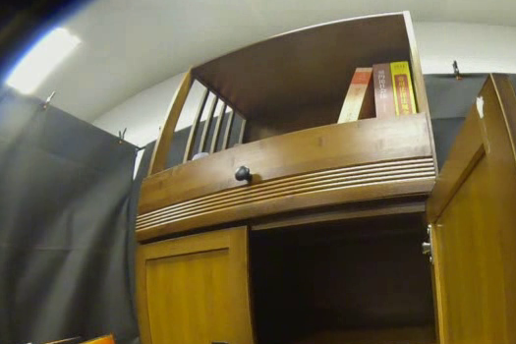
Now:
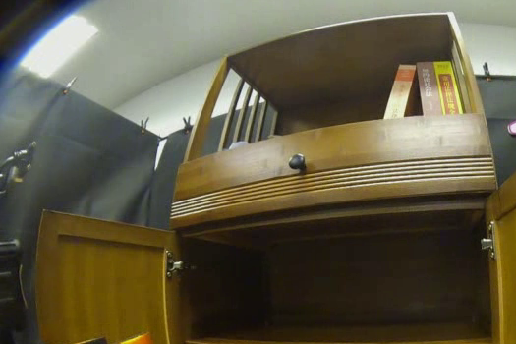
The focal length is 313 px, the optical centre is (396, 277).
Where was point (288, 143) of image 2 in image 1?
[239, 155]
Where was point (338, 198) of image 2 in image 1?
[282, 206]
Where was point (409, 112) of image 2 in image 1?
[363, 115]
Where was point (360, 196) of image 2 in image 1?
[302, 203]
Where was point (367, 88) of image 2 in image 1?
[329, 92]
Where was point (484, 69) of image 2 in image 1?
[453, 68]
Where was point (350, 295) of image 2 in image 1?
[316, 300]
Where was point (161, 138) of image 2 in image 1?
[139, 148]
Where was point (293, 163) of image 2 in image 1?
[239, 174]
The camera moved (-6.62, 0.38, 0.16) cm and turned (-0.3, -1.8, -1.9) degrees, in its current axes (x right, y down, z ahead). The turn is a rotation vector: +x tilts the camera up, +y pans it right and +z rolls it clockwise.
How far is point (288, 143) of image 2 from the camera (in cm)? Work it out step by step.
In image 1: (239, 155)
Lens distortion: too large to triangulate
Depth by eye ≈ 45.6 cm
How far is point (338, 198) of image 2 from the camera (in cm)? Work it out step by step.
In image 1: (282, 206)
Lens distortion: too large to triangulate
Depth by eye ≈ 43.3 cm
